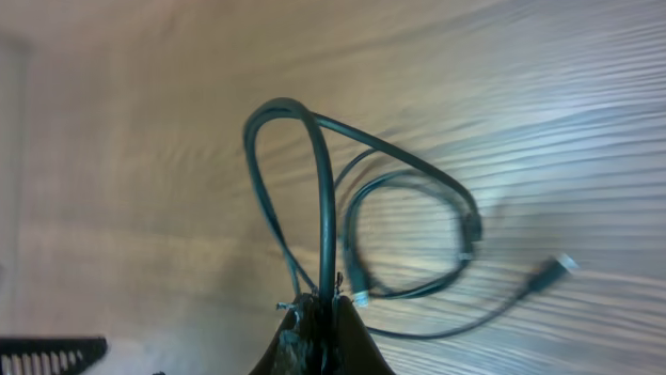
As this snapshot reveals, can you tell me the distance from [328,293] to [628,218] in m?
0.259

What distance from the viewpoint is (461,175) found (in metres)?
0.299

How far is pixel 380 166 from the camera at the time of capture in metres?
0.336

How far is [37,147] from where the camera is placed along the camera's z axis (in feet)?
2.331

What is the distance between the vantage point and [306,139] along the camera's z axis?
0.378 meters

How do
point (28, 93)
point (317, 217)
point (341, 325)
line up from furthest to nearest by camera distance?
point (28, 93) → point (317, 217) → point (341, 325)

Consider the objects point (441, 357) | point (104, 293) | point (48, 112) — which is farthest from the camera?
point (48, 112)

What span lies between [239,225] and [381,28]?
273 millimetres

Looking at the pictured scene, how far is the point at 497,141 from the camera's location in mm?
286

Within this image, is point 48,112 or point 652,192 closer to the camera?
point 652,192

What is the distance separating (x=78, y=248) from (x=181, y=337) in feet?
0.995

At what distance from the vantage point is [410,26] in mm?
327

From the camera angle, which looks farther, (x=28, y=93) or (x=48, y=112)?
(x=28, y=93)

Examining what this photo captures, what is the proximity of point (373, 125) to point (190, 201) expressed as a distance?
27.7cm

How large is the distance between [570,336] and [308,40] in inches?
14.33

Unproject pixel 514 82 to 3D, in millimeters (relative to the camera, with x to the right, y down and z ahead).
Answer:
(149, -85, 281)

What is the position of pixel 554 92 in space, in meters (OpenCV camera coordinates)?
(0.172, -0.074, 0.267)

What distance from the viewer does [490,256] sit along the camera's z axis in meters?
0.285

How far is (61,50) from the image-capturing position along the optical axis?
2.221 feet

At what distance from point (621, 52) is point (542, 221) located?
0.133 metres

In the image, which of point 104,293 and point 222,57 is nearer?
point 222,57

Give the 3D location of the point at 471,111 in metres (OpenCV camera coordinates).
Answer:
(0.119, -0.065, 0.297)

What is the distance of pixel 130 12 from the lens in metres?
0.563
